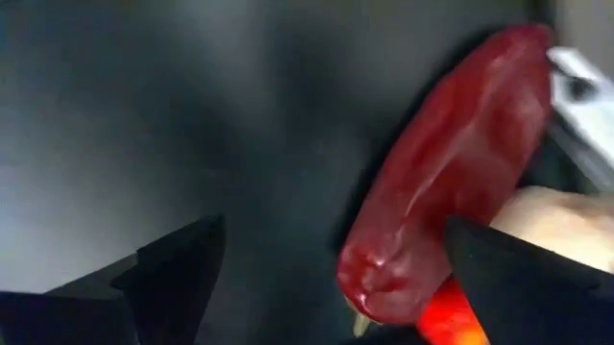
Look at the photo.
Estimate the real-world distance between point (x=303, y=248) and point (x=367, y=107). Measure in cm. About 7.4 cm
Compute the norm of the vector from point (x=550, y=245) to point (x=18, y=170). Measure in cm. About 21.7 cm
Guess how far point (x=550, y=245) is from the lens. Measure in cm. About 11.5 cm
Point (x=247, y=250) is how far from the camera? Measure in cm. About 15.3 cm
